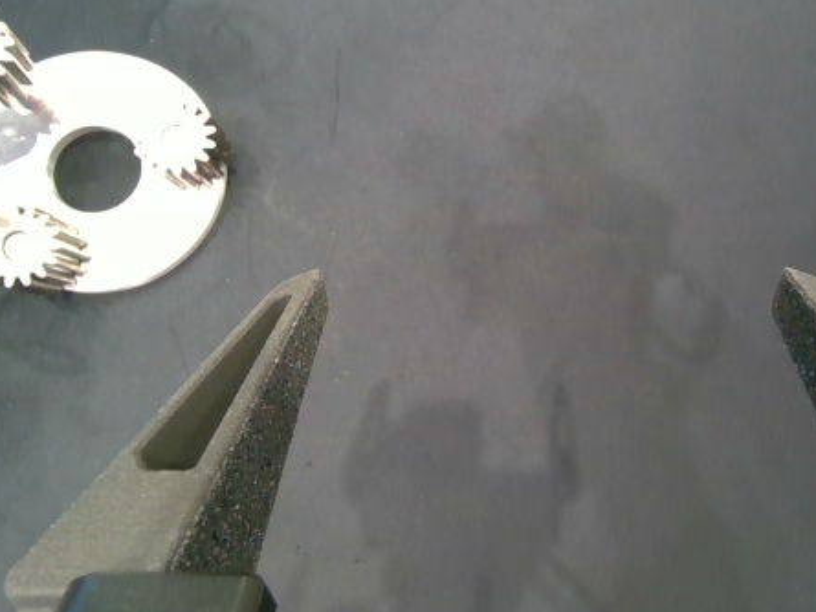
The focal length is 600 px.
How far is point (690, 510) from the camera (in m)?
0.344
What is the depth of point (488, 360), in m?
0.344
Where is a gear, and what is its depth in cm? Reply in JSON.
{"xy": [24, 251], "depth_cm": 31.4}
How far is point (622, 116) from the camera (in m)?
0.370
